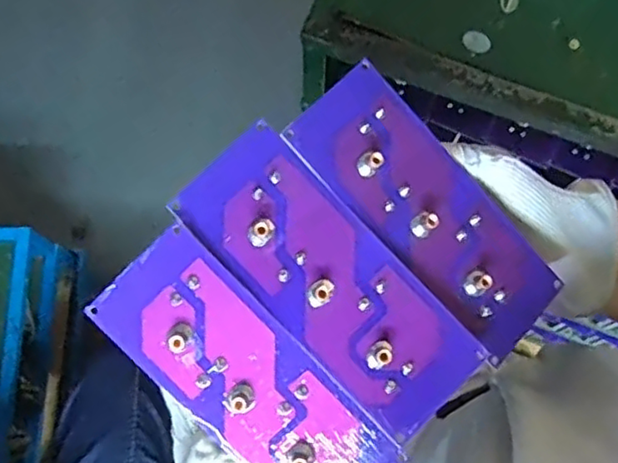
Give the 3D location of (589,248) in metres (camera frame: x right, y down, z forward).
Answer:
(0.138, 0.008, 0.316)

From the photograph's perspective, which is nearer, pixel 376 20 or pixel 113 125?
pixel 376 20

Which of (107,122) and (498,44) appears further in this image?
(107,122)

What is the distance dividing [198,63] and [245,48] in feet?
0.428

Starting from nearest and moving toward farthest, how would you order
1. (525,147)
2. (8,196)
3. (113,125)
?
(525,147), (8,196), (113,125)

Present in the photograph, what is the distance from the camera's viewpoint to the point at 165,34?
67.13 inches

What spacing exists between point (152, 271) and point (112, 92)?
156.9cm

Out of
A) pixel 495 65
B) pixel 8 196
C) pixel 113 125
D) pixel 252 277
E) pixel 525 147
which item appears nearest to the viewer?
pixel 252 277

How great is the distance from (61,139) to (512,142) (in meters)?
1.406

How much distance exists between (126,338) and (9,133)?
5.241 feet

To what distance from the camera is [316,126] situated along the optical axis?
10.79 inches

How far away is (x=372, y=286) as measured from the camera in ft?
0.875

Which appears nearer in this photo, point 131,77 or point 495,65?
point 495,65

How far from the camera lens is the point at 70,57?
172.9cm

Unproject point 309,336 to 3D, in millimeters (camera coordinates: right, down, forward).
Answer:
(0, 43, 263)

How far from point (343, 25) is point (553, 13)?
0.540ft

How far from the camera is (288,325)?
0.262 m

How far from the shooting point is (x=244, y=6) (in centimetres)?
166.2

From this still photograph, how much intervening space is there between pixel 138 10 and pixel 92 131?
349 millimetres

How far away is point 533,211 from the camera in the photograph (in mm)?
307

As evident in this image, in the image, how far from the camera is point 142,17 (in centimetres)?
170.8

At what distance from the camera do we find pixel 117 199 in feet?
4.925

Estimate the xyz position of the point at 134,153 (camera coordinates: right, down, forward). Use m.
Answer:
(-0.444, -0.198, 1.630)
